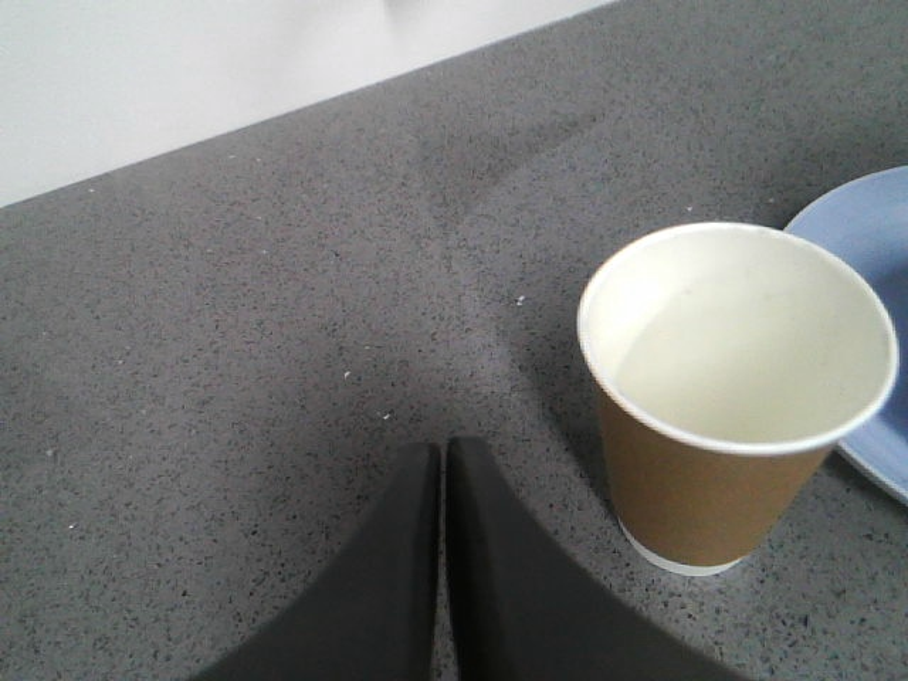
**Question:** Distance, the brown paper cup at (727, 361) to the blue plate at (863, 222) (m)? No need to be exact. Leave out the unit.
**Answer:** 0.17

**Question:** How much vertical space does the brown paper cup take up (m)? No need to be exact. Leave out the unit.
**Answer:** 0.13

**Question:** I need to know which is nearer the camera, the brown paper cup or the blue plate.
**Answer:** brown paper cup

